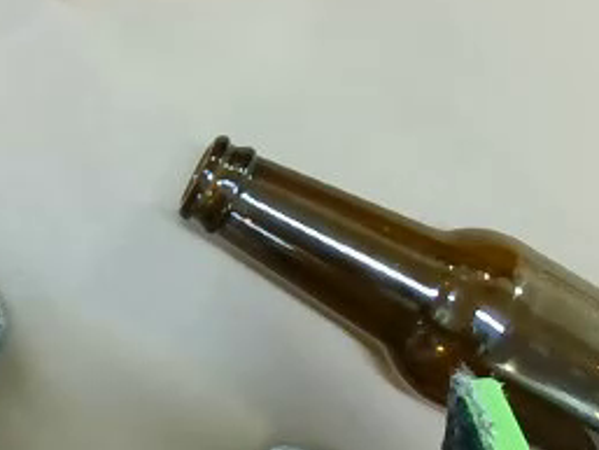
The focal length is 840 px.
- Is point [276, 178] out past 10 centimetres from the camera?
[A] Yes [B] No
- A
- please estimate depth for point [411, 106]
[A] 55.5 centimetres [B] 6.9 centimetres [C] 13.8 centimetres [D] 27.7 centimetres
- D
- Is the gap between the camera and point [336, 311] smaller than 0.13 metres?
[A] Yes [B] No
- B
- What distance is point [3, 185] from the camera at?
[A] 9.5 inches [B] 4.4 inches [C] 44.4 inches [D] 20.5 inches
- A
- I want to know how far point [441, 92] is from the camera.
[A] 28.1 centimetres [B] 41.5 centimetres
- A
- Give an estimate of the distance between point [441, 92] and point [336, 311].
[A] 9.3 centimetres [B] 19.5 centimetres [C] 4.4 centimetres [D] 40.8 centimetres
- A
